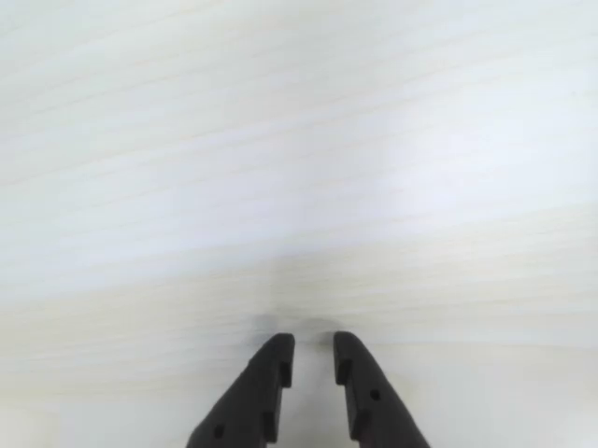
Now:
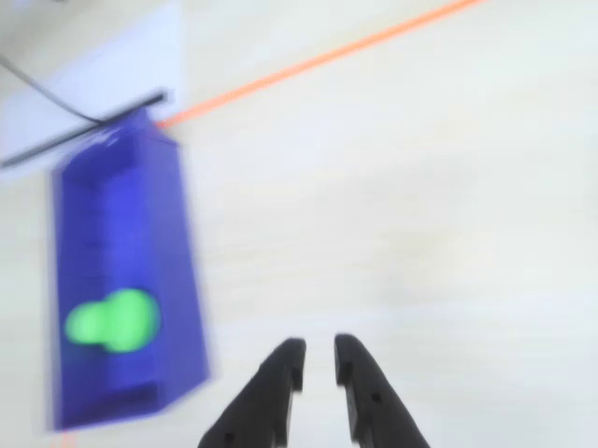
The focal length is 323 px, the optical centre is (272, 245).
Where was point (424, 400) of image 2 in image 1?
[209, 133]
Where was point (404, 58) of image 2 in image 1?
out of view
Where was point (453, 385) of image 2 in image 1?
[249, 104]
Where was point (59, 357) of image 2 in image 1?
out of view
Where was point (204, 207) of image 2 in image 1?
out of view
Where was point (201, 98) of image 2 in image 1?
out of view
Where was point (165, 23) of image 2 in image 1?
out of view
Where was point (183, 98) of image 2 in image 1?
out of view
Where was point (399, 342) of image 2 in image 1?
[176, 50]
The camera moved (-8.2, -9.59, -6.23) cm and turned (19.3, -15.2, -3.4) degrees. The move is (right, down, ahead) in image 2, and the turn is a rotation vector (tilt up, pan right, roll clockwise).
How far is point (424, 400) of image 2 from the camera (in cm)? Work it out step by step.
Same point in image 1: (209, 133)
Lens distortion: small
Corrected for the turn = (209, 133) rotated by (-19.3, 15.2, 3.4) degrees = (300, 246)
Shift in y = 246 - 400 = -154 px
Pixels from centre = 246 - 245 = 1 px
Depth = (focal length * move down - pixels from centre * move ahead) / shift = (323 * (-9.59) - 1 * (-6.23)) / (-154) = (-3097.57 - (-6.23)) / (-154) = -3091.34 / (-154) = 20.1 cm
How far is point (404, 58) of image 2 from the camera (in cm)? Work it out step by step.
Same point in image 1: out of view, so can't triangulate
Depth by eye ~ 27.8 cm
